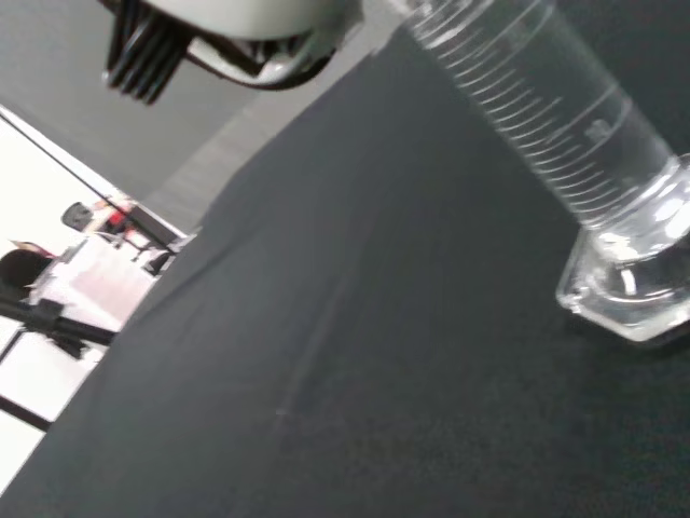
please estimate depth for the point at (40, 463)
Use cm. 57.2 cm or so.
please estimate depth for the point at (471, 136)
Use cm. 34.0 cm or so.
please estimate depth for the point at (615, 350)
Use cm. 16.4 cm or so.
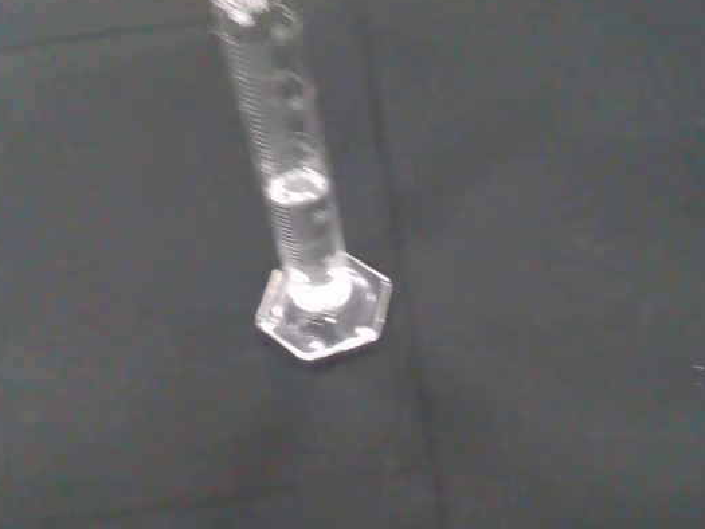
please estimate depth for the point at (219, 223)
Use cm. 43.0 cm or so.
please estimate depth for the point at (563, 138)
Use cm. 44.2 cm or so.
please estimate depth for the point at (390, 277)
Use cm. 39.3 cm or so.
